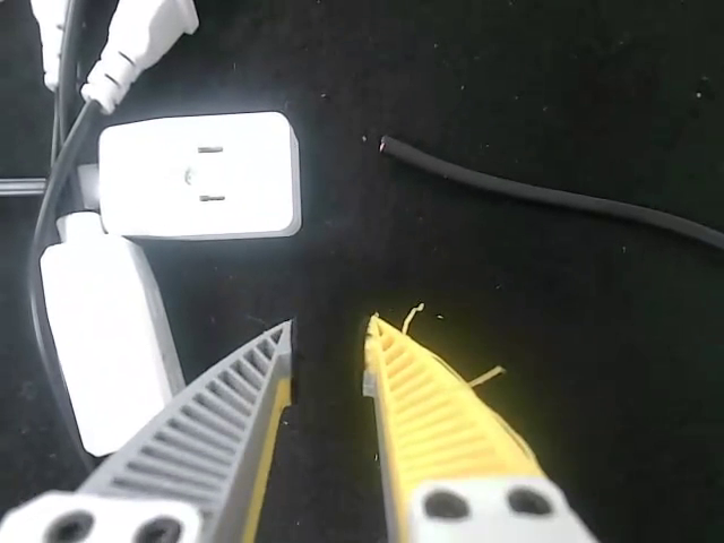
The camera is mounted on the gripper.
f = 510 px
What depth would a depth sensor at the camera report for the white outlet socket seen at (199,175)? Relative to the camera, the white outlet socket seen at (199,175) sits at a depth of 5.1 inches.
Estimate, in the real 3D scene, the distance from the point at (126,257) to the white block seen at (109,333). Straight-line distance, the point at (126,257) to the white block seen at (109,333): 0.7 inches.
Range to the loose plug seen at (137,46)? The z-distance from the camera to the loose plug seen at (137,46) is 5.2 inches.
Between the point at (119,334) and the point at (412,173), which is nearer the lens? Of the point at (119,334) and the point at (412,173), the one nearer the lens is the point at (119,334).
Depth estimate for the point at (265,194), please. The camera is separated from the point at (265,194) by 5.1 inches.
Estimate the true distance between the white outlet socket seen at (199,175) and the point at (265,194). The straight-line distance between the white outlet socket seen at (199,175) and the point at (265,194) is 0.7 inches.
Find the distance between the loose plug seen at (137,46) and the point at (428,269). The distance of the loose plug seen at (137,46) from the point at (428,269) is about 3.9 inches.
